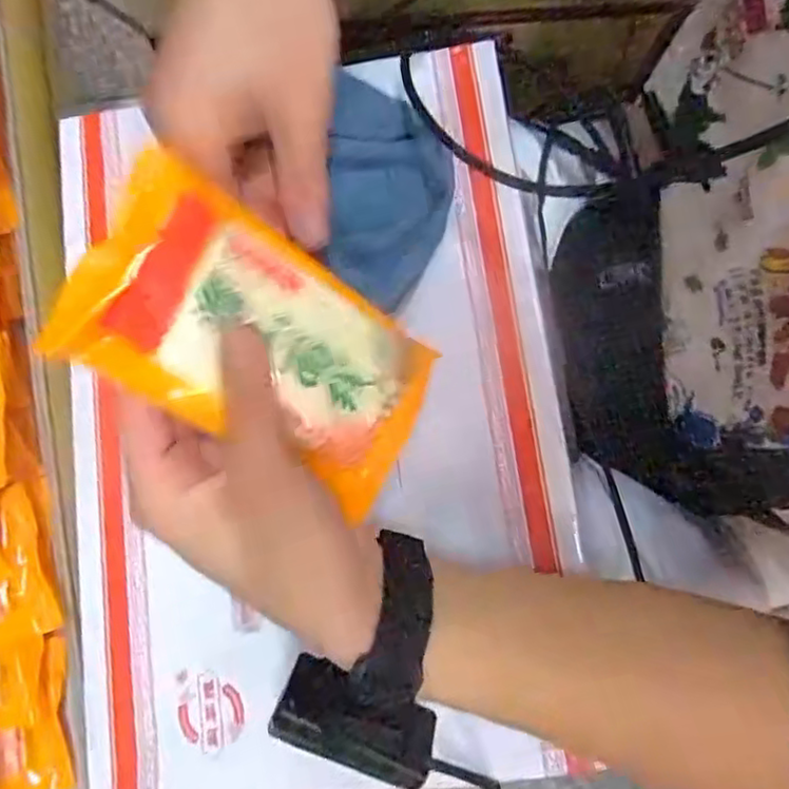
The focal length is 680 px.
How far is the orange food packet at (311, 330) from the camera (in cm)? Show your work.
Edge pixels: (80, 259), (410, 436)
Actual size ≈ 14.8 cm
Size in pixels = √((410 − 80)² + (436 − 259)²) = 374 px
Depth = focal length × actual size ÷ size in pixels = 680 × 14.8 ÷ 374 = 26.9 cm
